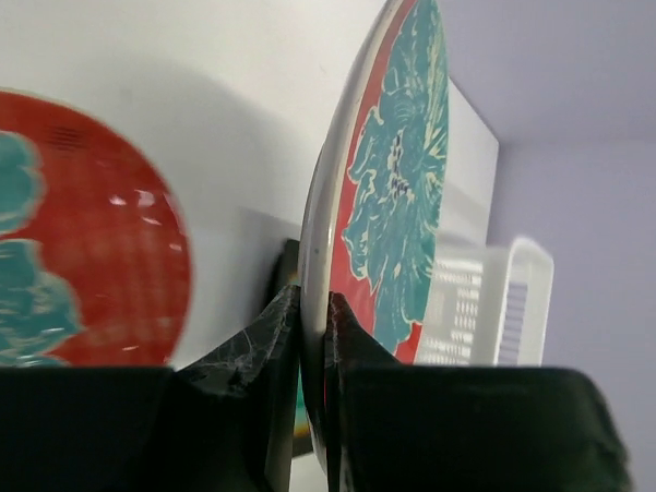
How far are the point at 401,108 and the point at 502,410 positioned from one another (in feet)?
0.580

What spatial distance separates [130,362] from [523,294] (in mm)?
726

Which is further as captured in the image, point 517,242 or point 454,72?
point 454,72

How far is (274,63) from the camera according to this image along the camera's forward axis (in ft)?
1.307

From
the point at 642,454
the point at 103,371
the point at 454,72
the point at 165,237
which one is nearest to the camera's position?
the point at 103,371

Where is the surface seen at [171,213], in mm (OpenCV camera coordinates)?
(-109, -23, 300)

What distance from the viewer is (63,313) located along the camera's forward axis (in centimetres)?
26.3

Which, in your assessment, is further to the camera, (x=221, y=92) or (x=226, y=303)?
(x=226, y=303)

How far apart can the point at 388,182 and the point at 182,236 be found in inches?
6.81

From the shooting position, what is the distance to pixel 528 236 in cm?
91.1

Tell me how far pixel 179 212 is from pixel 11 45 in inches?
5.15

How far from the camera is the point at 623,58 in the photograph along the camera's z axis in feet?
1.897

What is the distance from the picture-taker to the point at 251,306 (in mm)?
401

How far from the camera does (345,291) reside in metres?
0.180

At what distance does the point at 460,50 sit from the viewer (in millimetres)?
631

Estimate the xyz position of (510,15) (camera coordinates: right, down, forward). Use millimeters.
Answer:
(230, -290, 536)

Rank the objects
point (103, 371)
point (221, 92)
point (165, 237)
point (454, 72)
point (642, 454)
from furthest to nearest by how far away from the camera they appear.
1. point (642, 454)
2. point (454, 72)
3. point (221, 92)
4. point (165, 237)
5. point (103, 371)

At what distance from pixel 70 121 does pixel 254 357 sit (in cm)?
22.7

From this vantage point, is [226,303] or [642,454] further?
[642,454]

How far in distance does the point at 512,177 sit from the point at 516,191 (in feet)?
0.115

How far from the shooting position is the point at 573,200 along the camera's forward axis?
2.849ft

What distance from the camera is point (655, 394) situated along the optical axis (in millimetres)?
743

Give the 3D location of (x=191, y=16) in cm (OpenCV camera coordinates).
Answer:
(-10.4, -17.5, 32.7)
